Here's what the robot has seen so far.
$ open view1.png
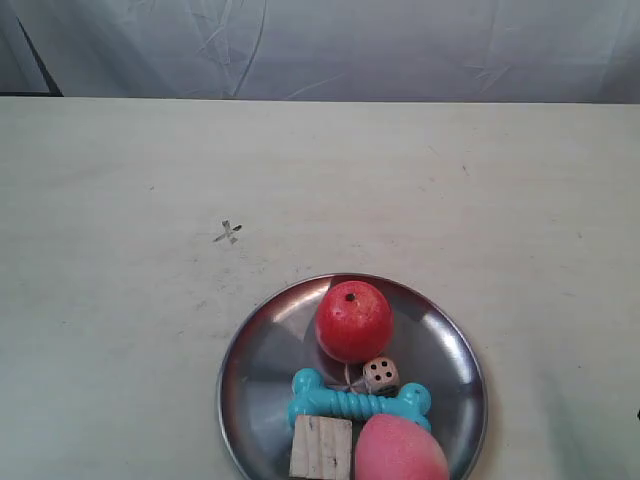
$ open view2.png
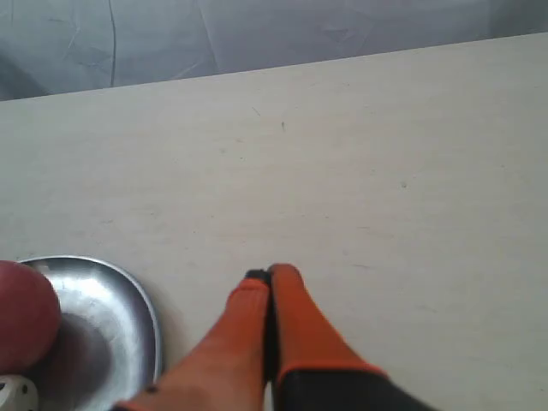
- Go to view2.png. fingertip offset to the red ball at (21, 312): left: 0.168 meters, down: 0.107 meters and forward: 0.141 meters
